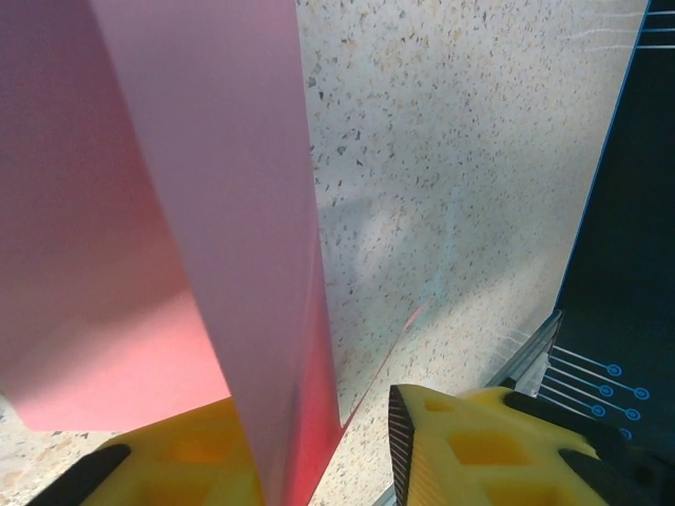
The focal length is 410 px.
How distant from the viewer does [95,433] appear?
0.105m

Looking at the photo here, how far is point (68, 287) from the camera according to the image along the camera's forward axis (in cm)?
8.8

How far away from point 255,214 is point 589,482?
0.324ft

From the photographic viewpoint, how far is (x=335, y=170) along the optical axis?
145mm

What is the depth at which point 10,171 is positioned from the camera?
7.4cm

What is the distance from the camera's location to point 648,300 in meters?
0.554

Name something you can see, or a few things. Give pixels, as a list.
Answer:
- paper [243, 242]

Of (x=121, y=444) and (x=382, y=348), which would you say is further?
(x=382, y=348)

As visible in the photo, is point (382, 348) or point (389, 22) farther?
point (382, 348)

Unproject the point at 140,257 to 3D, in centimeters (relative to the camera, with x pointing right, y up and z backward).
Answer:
(-4.7, -0.1, -9.7)

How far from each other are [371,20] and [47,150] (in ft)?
0.348

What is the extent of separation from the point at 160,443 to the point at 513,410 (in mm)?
115

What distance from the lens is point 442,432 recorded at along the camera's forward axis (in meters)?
0.067

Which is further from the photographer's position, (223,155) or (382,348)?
(382,348)

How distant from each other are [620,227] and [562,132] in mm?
302

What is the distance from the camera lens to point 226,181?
0.111 metres

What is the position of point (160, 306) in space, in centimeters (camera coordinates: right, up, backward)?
(-4.5, -1.4, -10.5)

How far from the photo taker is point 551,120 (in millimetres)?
311
